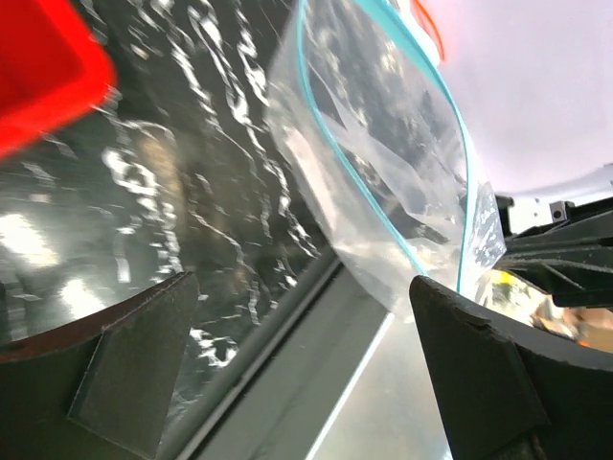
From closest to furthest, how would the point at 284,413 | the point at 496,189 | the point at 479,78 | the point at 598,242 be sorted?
1. the point at 598,242
2. the point at 284,413
3. the point at 479,78
4. the point at 496,189

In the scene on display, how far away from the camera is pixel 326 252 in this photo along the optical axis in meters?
0.451

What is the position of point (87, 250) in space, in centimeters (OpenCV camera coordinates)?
(-15.3, 1.2, 25.7)

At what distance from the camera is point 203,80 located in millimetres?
332

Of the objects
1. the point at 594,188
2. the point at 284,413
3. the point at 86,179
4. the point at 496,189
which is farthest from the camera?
the point at 496,189

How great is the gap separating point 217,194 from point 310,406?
25.4 centimetres

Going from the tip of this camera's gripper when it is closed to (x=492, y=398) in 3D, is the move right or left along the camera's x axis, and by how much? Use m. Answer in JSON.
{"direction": "right", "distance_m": 0.044}

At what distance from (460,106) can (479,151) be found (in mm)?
105

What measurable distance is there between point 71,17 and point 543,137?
76.2 cm

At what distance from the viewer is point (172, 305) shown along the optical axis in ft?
0.401

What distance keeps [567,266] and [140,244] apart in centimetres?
29.7

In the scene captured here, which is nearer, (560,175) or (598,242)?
(598,242)

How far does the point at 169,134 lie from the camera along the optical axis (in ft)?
1.002

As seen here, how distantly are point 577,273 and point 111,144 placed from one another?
33.1 cm

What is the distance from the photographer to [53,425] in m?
0.066

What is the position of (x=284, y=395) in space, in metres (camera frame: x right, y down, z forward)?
(-0.024, 0.168, 0.386)

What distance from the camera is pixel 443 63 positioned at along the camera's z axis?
0.716 metres

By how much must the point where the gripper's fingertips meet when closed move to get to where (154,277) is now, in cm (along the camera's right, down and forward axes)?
(-11.8, 1.5, 14.3)

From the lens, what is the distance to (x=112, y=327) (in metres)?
0.086

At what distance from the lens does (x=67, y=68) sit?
0.636 ft

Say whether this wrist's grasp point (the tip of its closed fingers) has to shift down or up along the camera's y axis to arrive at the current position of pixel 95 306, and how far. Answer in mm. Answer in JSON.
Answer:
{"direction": "down", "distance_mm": 32}

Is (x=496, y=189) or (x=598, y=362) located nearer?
(x=598, y=362)

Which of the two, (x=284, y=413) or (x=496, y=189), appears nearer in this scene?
(x=284, y=413)

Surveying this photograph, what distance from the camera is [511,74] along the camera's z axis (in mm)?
663

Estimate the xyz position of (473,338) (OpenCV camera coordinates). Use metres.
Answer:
(0.042, 0.027, 0.094)

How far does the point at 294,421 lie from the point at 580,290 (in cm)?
29.3

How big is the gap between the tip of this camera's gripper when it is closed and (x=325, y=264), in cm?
30.1
